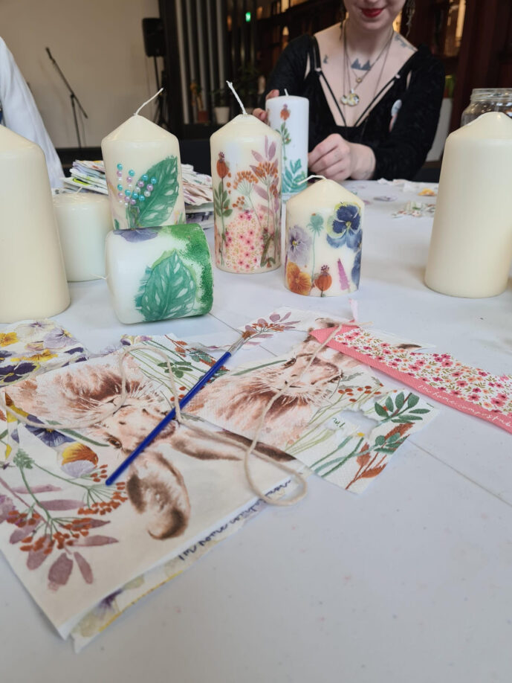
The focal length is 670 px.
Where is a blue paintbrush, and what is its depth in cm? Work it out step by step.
Location: (173, 411)
Edges: (106, 483), (244, 338)
Size in the image = √((244 − 106)² + (483 − 338)²) = 200 px
Physical size ≈ 14.5 cm
Depth = focal length × physical size ÷ size in the image = 670 × 14.5 ÷ 200 = 48.6 cm
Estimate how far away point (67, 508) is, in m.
0.418
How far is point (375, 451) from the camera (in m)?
0.458
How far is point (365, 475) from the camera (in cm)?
44.2
